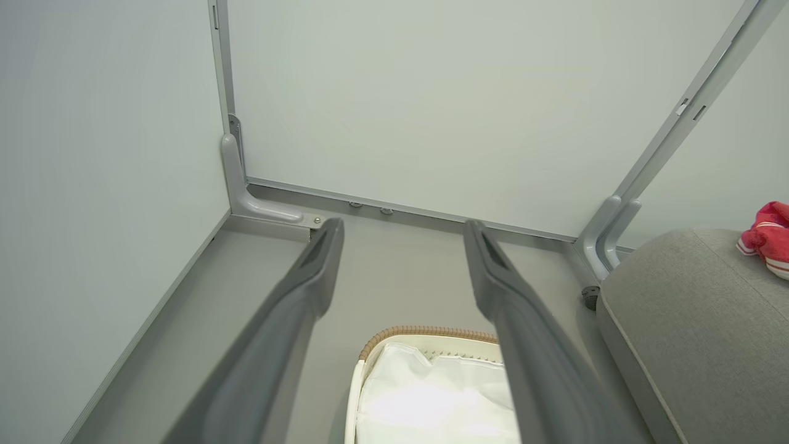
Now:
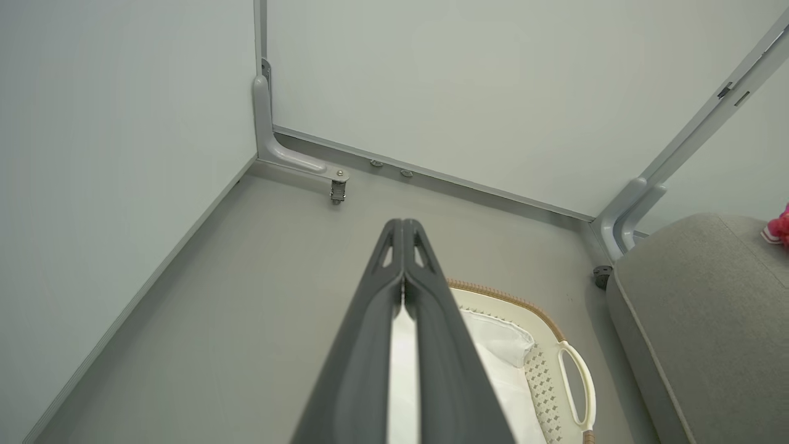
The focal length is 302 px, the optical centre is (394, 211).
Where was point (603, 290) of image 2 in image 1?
[593, 311]
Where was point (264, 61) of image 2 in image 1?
[231, 117]
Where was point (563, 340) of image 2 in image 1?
hidden
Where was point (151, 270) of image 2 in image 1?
[119, 349]
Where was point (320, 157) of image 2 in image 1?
[298, 204]
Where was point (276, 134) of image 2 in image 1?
[250, 186]
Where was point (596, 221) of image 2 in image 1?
[579, 241]
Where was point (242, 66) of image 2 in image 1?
[207, 128]
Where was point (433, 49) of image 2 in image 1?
[397, 94]
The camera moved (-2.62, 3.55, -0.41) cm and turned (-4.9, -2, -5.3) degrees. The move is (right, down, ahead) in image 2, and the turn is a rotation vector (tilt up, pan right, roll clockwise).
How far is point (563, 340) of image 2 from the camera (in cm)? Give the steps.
In image 1: hidden, so can't triangulate
Estimated depth: about 44.3 cm
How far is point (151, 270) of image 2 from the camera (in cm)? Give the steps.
In image 1: (119, 349)
Lens distortion: too large to triangulate
Estimated depth: about 41.9 cm
